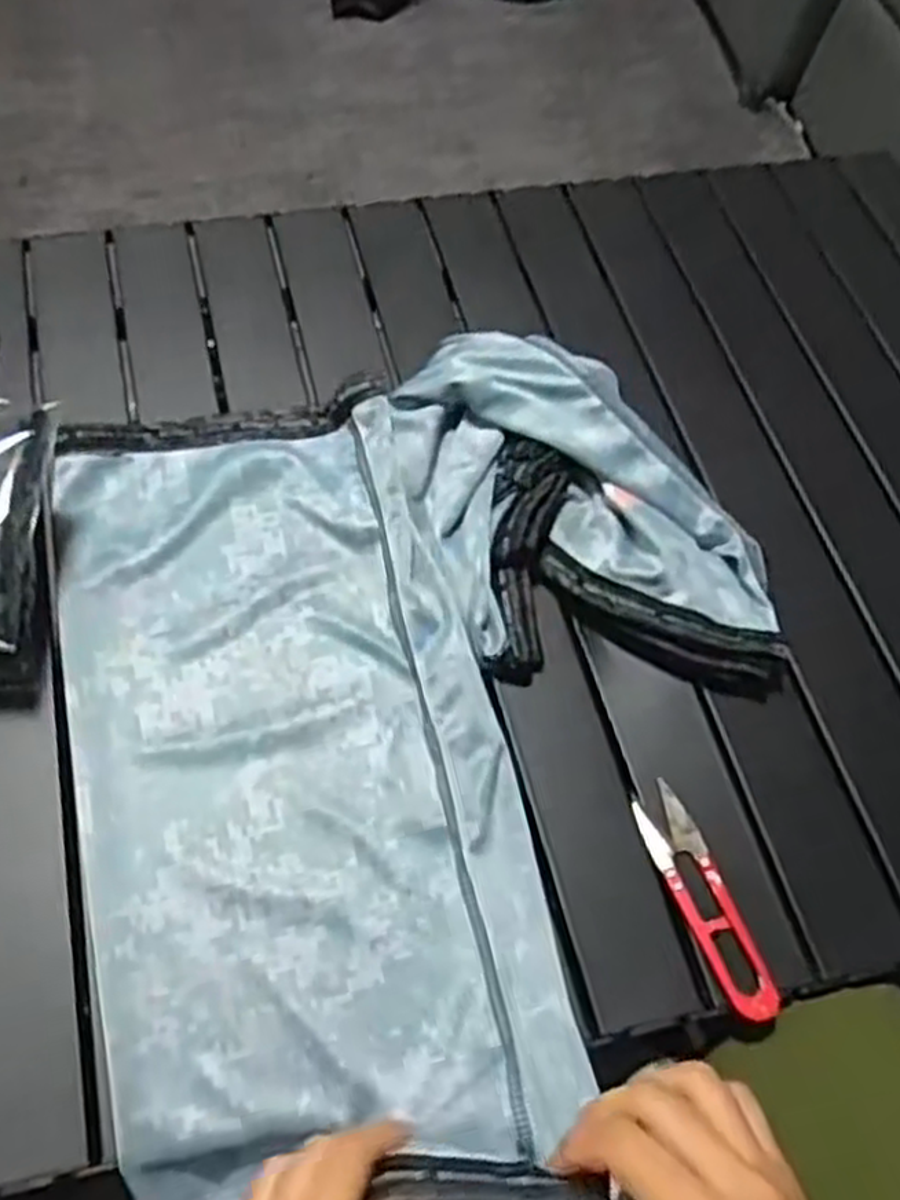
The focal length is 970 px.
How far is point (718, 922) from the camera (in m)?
0.483
